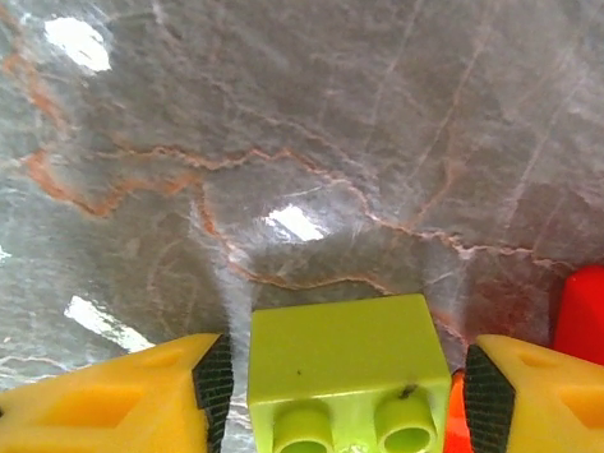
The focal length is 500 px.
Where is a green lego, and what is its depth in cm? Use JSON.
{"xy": [349, 378], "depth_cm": 7.7}
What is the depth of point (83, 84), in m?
0.067
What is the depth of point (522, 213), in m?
0.086
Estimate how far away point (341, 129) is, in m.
0.074
